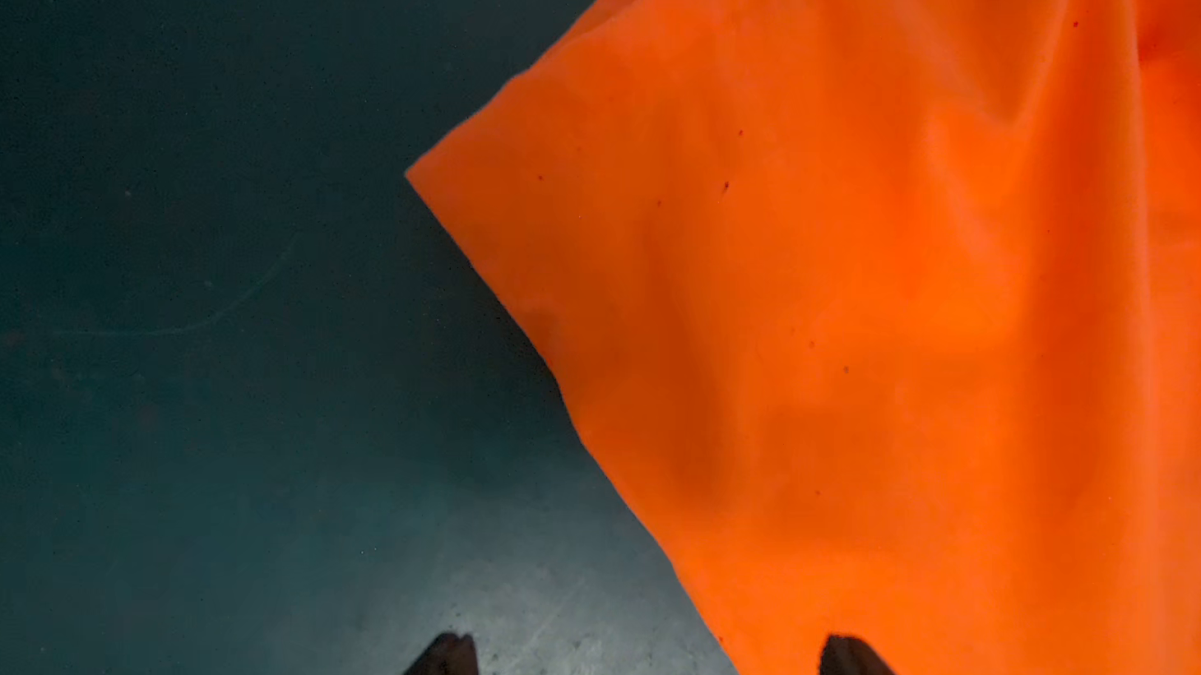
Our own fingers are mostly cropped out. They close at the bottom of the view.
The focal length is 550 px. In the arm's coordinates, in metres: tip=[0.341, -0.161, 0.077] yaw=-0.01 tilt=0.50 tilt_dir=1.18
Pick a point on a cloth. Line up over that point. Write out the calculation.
Cloth: at (980, 307)
Going straight down, the gripper lands at: (607, 545)
Gap right in the picture ≈ 0.106 m
Gap up in the picture ≈ 0.064 m
Picture right, in the arm's axes = (cos(yaw), sin(yaw)) = (cos(-0.01), sin(-0.01)) = (1.000, -0.010)
Picture up, in the arm's axes = (-sin(yaw), cos(yaw)) = (0.010, 1.000)
Move = gap right * picture right + gap up * picture up = 0.106 * (1.000, -0.010) + 0.064 * (0.010, 1.000) = (0.107, 0.063) m
New position = tip + move = (0.341, -0.161) + (0.107, 0.063) = (0.448, -0.098) m
Distance to move = sqrt(0.107^2 + 0.063^2) = 0.124 m
Lined up before moving (within 0.02 m)? 0.124 >= 0.02, so no
